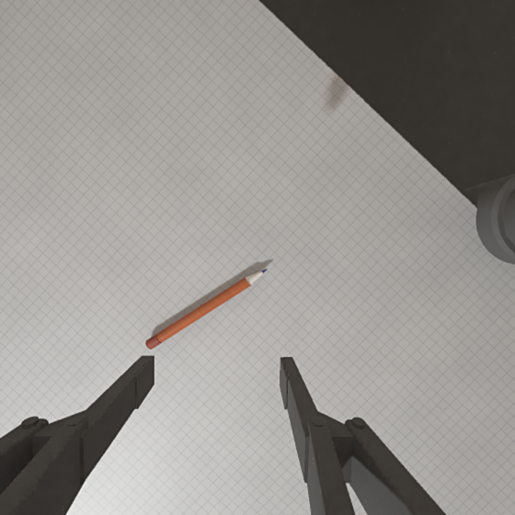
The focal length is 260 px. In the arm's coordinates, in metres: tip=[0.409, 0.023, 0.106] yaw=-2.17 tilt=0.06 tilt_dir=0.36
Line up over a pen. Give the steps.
Pen: at (202, 310)
Where the gripper would land: (235, 320)
Gap right in the picture ≈ -0.031 m
Gap up in the picture ≈ 0.012 m
Picture right, in the arm's axes = (cos(yaw), sin(yaw)) = (cos(-2.17), sin(-2.17)) = (-0.564, -0.826)
Picture up, in the arm's axes = (-sin(yaw), cos(yaw)) = (0.826, -0.564)
Move = gap right * picture right + gap up * picture up = -0.031 * (-0.564, -0.826) + 0.012 * (0.826, -0.564) = (0.027, 0.019) m
Goal = tip + move = (0.409, 0.023) + (0.027, 0.019) = (0.436, 0.042) m
Length of the move = sqrt(0.027^2 + 0.019^2) = 0.033 m
Already lined up (within 0.02 m)? 0.033 >= 0.02, so no
